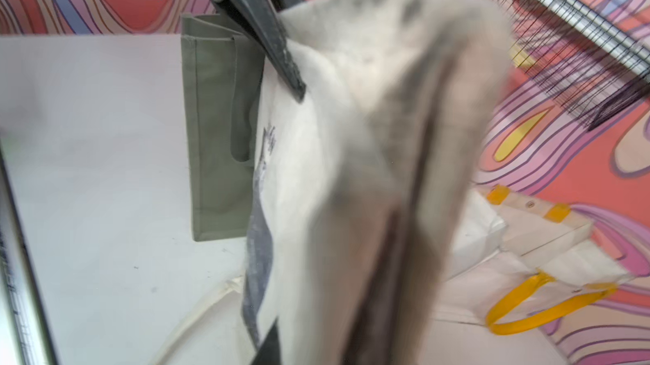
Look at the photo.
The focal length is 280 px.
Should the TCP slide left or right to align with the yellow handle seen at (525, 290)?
The yellow handle seen at (525, 290) lies to the gripper's right.
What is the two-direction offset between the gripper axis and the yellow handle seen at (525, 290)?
To line the gripper up with the yellow handle seen at (525, 290) in its own frame, it should move 27.4 cm right and 24.8 cm down.
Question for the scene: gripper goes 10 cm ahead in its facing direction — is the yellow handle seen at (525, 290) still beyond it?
yep
